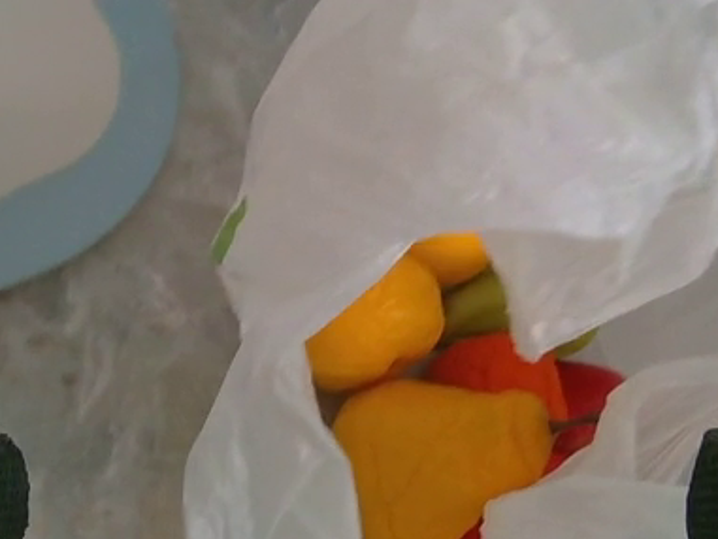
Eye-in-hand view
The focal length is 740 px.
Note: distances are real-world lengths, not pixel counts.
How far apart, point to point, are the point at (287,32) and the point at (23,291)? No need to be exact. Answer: ~9 inches
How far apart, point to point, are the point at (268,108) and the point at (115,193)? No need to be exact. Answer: ~5 inches
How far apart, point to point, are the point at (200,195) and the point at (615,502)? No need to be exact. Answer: ~8 inches
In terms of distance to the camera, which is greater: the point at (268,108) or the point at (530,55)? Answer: the point at (268,108)
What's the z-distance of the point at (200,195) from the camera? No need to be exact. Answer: ~13 inches
